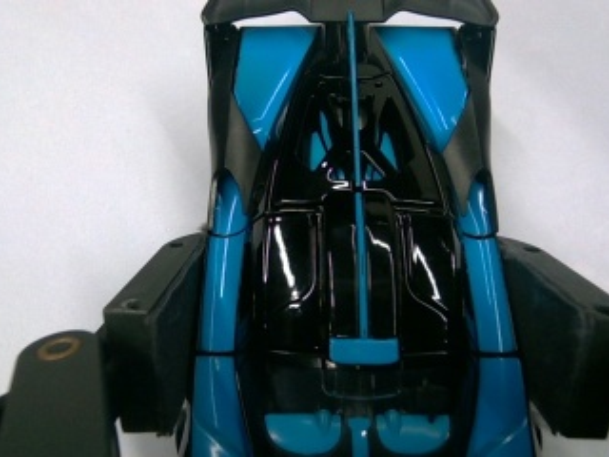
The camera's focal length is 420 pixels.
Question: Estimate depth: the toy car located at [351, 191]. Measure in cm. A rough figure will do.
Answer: Looks like 8 centimeters.

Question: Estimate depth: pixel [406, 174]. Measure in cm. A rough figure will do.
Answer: Looks like 8 centimeters.

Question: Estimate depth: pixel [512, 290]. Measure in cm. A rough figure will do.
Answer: Looks like 8 centimeters.

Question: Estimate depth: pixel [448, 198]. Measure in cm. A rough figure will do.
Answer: Looks like 8 centimeters.

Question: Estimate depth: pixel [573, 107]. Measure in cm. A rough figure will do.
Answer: Looks like 13 centimeters.

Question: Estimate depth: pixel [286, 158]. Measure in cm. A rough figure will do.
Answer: Looks like 8 centimeters.

